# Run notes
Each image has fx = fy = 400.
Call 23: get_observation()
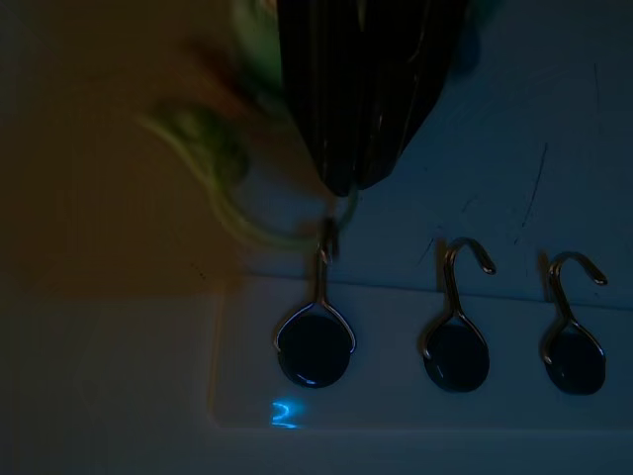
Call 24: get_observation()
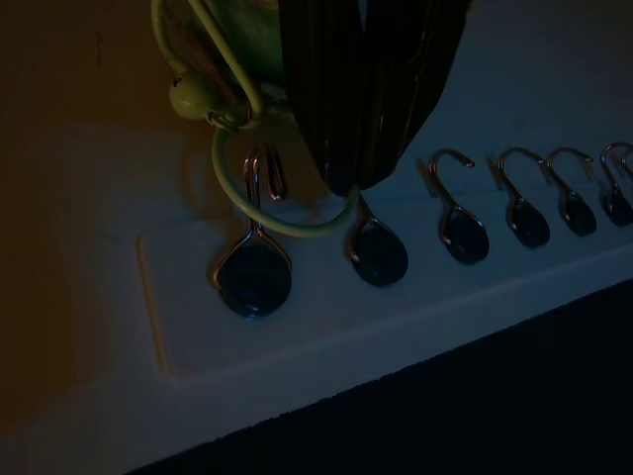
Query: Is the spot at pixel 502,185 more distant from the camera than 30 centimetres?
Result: no
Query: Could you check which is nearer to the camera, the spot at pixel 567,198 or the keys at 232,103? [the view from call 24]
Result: keys at 232,103
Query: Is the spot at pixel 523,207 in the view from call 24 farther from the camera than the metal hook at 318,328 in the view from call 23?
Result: yes
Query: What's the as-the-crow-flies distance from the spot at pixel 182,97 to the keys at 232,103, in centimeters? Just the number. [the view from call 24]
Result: 1.2
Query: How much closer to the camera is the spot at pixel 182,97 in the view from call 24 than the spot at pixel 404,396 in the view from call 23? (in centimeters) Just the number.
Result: 2.7
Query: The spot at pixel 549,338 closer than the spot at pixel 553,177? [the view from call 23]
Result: yes
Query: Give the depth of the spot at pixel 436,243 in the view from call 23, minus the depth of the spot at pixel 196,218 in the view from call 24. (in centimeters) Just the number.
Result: 4.4
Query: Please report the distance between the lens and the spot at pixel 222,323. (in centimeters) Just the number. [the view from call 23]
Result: 11.0
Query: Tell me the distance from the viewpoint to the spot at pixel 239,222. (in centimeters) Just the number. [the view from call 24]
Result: 9.8
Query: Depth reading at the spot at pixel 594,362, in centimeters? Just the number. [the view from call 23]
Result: 13.1
